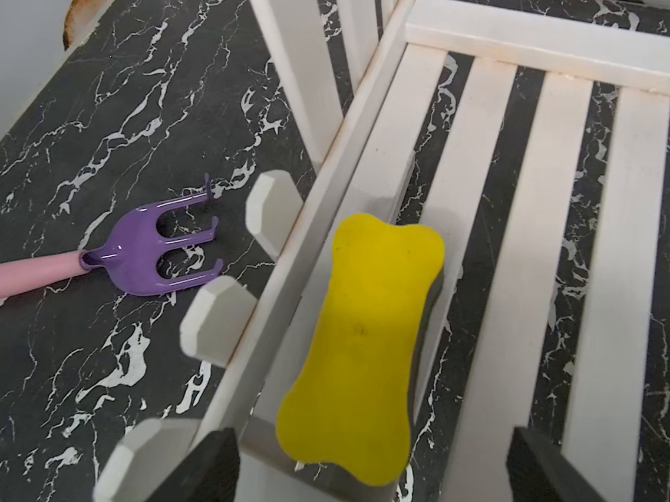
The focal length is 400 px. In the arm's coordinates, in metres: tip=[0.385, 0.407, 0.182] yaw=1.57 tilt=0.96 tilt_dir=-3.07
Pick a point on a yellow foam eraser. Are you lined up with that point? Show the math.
Yellow foam eraser: pixel (346, 406)
Going straight down, the gripper lands at: (382, 449)
Offset right in the image ≈ -0.011 m
Offset up in the image ≈ 0.011 m
Image right, in the arm's axes = (cos(yaw), sin(yaw)) = (cos(1.57), sin(1.57)) = (0.001, 1.000)
Image up, in the arm's axes = (-sin(yaw), cos(yaw)) = (-1.000, 0.001)
Move = offset right × image right + offset up × image up = -0.011 × (0.001, 1.000) + 0.011 × (-1.000, 0.001) = (-0.011, -0.011) m
Goal = tip + move = (0.385, 0.407) + (-0.011, -0.011) = (0.374, 0.396) m
Distance to move = √((-0.011)² + (-0.011)²) = 0.016 m
Lined up (within 0.02 m)? 0.016 < 0.02, so yes
